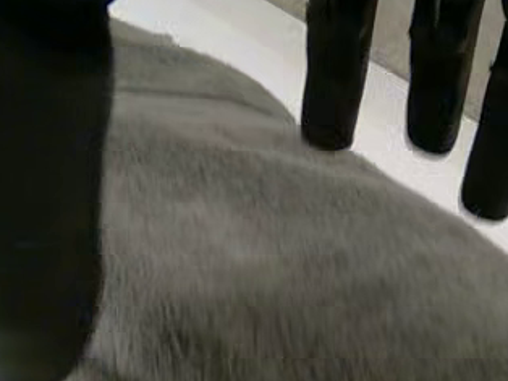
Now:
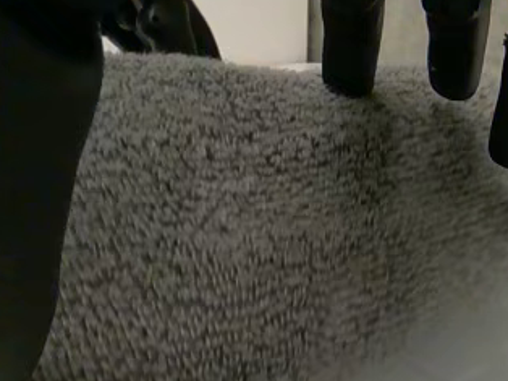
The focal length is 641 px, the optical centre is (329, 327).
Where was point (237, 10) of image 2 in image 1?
out of view
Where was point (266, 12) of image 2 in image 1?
out of view
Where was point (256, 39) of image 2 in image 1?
out of view
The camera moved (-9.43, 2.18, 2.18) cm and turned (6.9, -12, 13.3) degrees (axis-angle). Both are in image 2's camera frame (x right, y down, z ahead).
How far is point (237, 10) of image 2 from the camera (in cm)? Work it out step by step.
Match in image 1: out of view, so can't triangulate
Depth by eye ≈ 77.4 cm
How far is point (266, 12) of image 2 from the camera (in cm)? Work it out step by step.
Match in image 1: out of view, so can't triangulate
Depth by eye ≈ 80.7 cm
